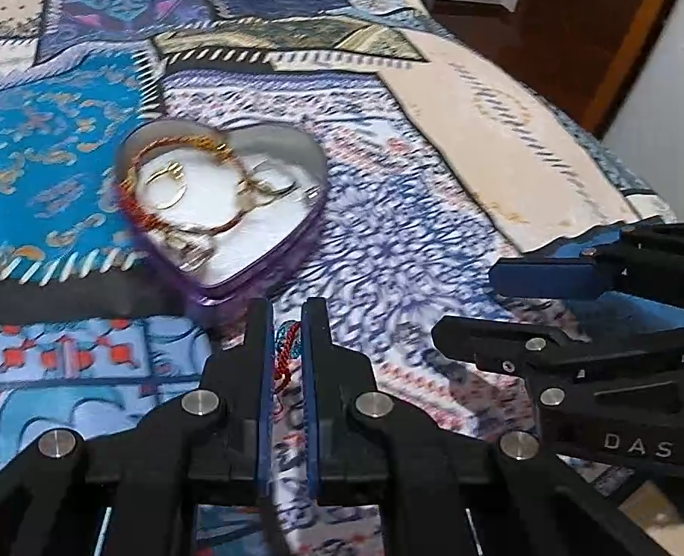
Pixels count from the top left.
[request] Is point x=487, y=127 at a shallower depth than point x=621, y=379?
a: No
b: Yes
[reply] a
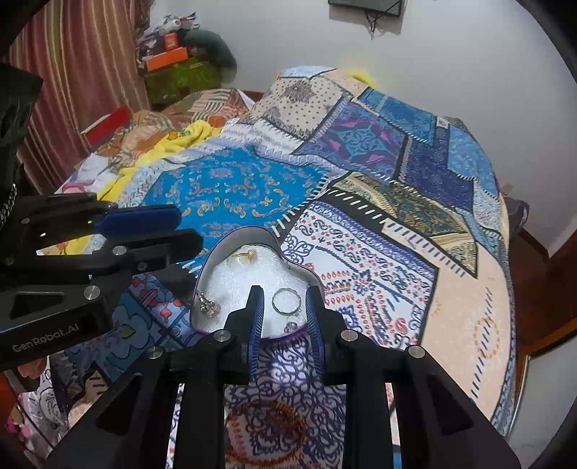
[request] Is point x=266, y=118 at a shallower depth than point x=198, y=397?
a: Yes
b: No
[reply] b
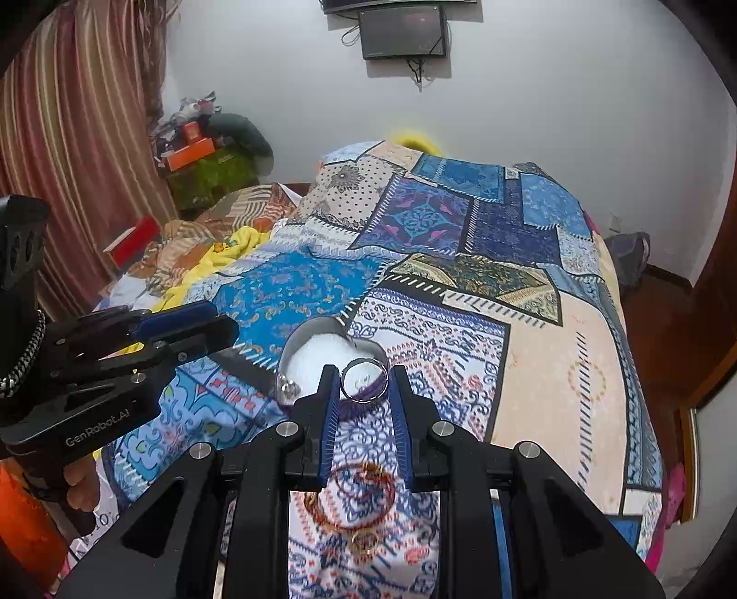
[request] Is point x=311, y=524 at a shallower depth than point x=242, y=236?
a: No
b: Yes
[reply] b
